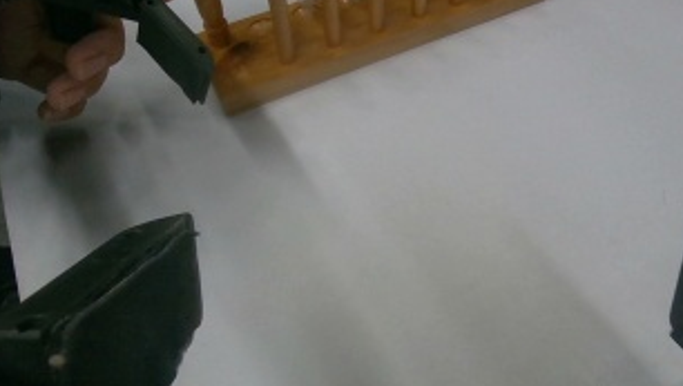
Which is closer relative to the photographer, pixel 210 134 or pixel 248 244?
pixel 248 244

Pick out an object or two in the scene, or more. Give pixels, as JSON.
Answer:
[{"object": "wooden rack", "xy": [360, 5]}]

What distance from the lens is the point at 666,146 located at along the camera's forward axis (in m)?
0.247

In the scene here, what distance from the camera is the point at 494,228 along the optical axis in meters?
0.224

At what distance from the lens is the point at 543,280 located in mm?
206

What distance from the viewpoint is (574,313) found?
19.5cm

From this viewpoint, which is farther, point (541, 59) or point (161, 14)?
point (541, 59)

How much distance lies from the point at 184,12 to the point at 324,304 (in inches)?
10.07

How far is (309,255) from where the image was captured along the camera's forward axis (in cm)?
22.5

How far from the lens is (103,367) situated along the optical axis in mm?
64

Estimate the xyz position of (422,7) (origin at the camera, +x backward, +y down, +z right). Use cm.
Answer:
(-30.6, -11.7, 5.2)

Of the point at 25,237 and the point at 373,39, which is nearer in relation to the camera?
the point at 25,237

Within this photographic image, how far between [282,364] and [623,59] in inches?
10.75

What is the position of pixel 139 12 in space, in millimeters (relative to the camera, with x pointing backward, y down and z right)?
(-207, -73, -81)

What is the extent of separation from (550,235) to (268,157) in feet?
0.487

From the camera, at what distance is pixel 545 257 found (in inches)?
8.36

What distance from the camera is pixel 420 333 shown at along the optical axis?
0.644 ft

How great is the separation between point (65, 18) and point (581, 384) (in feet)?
0.879
